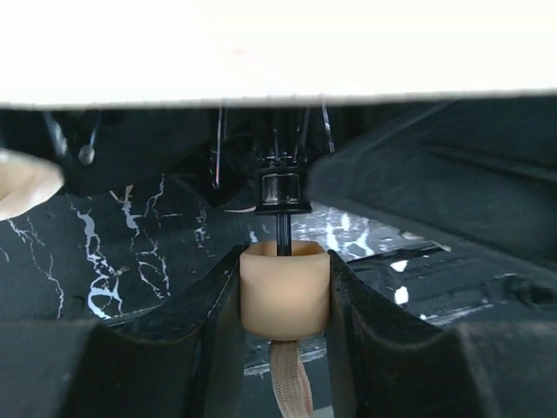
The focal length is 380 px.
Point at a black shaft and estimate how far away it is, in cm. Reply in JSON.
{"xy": [283, 218], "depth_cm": 12.3}
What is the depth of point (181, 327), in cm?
7.5
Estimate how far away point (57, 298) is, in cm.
30.5
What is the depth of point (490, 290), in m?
0.35
